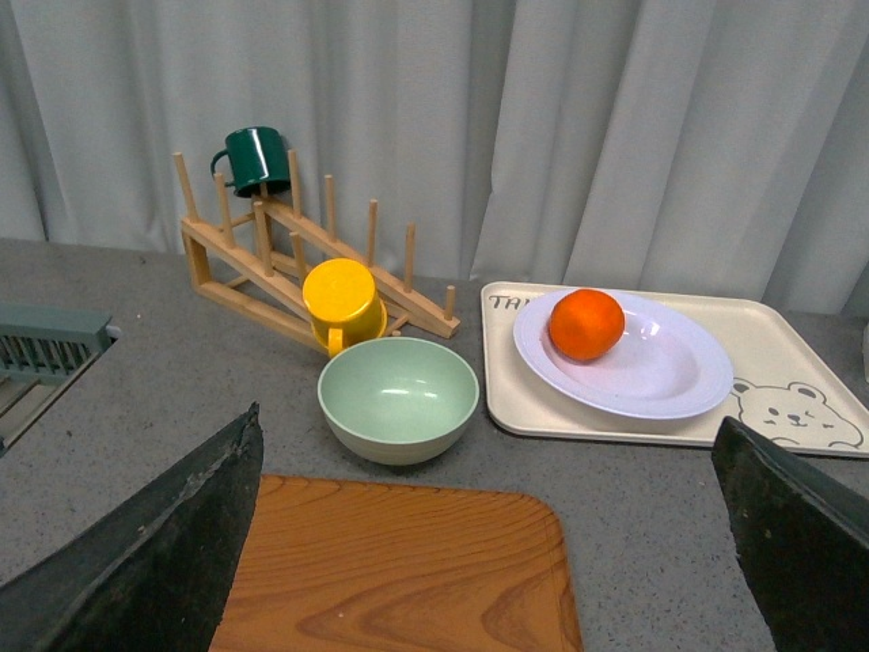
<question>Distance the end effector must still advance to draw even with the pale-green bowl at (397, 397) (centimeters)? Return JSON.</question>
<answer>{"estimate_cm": 34.2}</answer>
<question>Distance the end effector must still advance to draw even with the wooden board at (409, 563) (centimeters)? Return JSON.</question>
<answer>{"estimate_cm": 16.6}</answer>
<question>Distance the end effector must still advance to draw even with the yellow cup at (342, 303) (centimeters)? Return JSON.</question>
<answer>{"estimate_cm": 36.4}</answer>
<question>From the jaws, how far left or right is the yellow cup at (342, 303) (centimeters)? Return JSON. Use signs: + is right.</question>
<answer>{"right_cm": -9.3}</answer>
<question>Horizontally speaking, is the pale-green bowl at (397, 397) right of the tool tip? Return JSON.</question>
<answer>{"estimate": false}</answer>
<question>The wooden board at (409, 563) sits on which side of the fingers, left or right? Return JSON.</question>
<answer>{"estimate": "left"}</answer>
